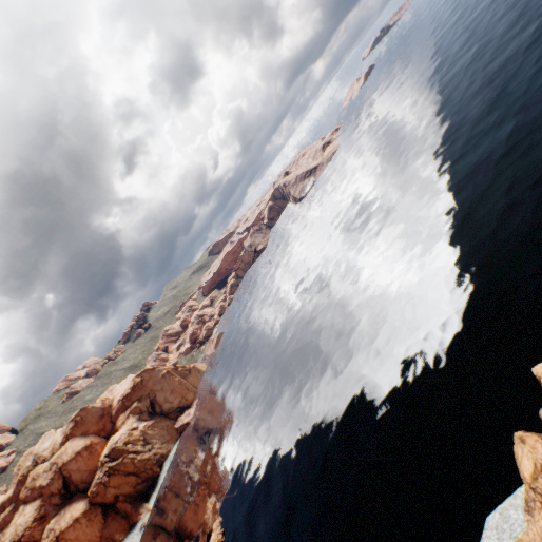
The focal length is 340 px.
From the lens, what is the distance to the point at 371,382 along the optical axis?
137ft

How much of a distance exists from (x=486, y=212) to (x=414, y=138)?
42885 millimetres

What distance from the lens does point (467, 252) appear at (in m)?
40.9

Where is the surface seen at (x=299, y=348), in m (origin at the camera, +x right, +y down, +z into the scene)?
(5.82, 15.11, 64.73)

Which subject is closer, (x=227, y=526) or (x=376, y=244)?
(x=227, y=526)

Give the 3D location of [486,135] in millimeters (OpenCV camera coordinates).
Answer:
(33925, -21100, 52840)

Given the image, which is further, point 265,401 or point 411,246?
point 265,401

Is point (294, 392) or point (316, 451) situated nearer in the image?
point (316, 451)

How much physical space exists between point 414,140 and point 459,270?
1902 inches

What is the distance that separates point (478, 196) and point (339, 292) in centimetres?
2810

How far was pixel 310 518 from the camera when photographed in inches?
1462

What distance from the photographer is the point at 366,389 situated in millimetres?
41875

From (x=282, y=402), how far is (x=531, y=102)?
59.3 m

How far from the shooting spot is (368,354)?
4561 centimetres

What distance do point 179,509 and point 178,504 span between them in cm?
224

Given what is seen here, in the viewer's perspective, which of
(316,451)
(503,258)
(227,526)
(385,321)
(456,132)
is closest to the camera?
(503,258)

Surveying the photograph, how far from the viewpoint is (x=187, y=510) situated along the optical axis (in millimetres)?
65176

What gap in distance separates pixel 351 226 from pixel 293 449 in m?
50.9

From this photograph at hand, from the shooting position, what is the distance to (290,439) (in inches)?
1951

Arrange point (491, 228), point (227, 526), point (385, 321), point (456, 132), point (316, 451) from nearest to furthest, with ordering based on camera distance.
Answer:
point (491, 228), point (316, 451), point (385, 321), point (227, 526), point (456, 132)

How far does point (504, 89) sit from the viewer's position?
185 ft

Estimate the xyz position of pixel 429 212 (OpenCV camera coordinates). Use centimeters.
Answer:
(2554, -925, 5377)

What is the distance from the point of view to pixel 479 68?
70.4m
